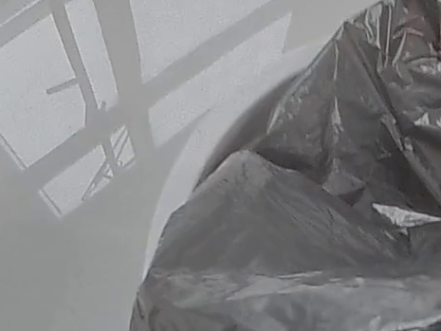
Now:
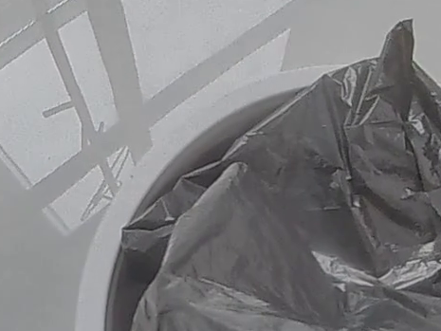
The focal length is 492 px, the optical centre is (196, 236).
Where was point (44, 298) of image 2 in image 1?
[56, 273]
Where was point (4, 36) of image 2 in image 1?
[15, 8]
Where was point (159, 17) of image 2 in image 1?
out of view
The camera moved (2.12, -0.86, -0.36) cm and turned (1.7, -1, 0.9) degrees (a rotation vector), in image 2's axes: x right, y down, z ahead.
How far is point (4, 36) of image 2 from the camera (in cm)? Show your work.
In image 1: (15, 8)
Lens distortion: too large to triangulate
Depth: about 51.2 cm
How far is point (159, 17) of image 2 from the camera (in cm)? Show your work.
In image 1: out of view, so can't triangulate
Depth: about 51.7 cm
